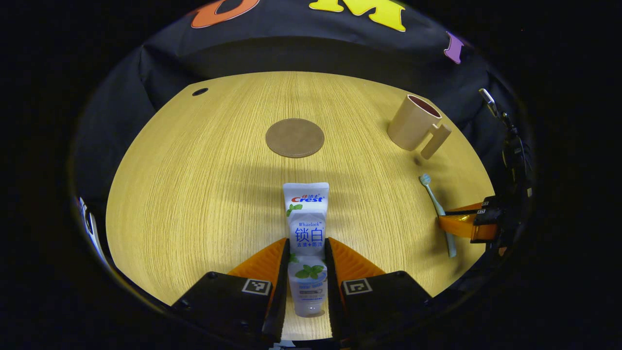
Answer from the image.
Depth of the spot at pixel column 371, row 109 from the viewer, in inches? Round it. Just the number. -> 13
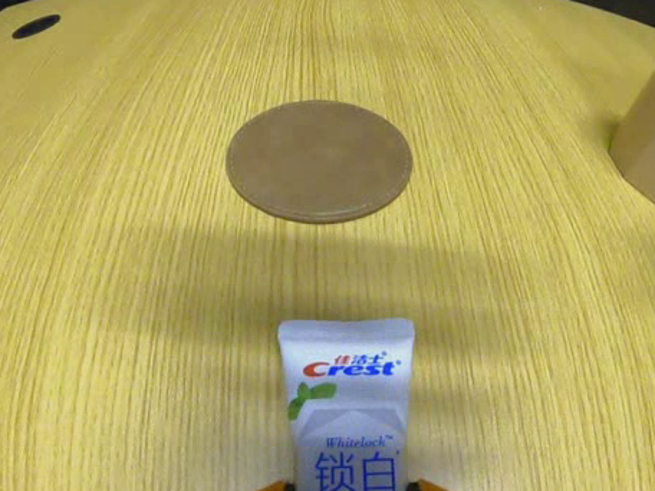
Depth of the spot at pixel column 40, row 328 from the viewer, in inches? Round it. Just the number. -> 7
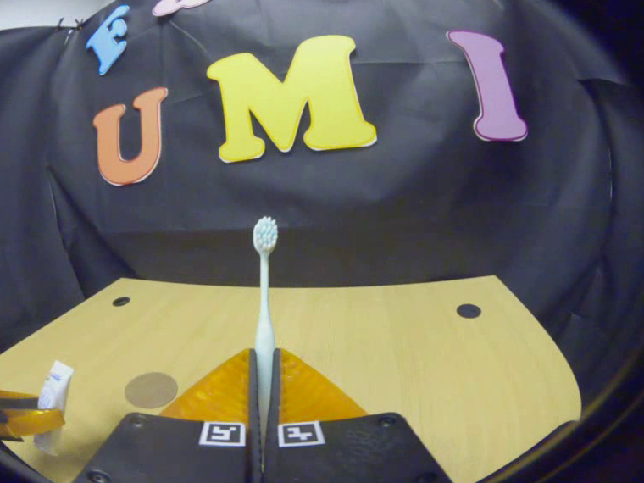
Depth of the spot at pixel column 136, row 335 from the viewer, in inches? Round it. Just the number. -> 17
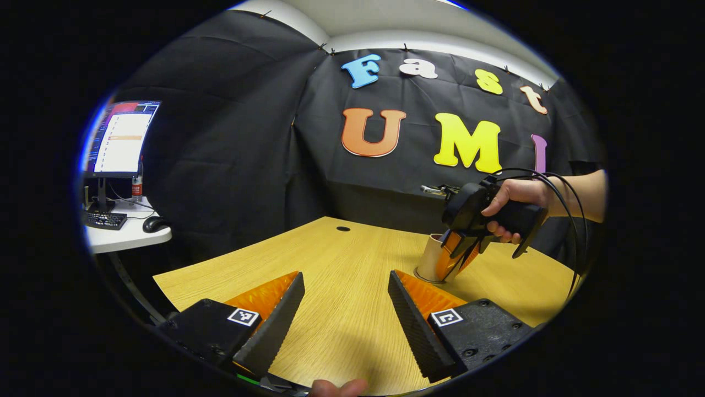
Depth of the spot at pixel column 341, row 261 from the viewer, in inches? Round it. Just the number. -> 15
